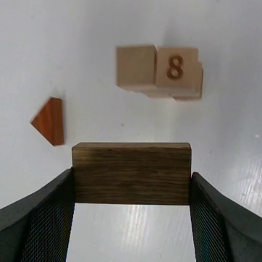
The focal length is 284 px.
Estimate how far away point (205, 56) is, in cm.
33.3
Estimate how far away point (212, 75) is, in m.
0.333
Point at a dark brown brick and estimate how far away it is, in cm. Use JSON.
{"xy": [131, 173], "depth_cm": 14.0}
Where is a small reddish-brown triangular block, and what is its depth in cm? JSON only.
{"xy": [50, 120], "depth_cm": 34.1}
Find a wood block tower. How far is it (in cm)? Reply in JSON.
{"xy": [160, 69], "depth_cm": 21.1}
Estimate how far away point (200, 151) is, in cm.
34.1
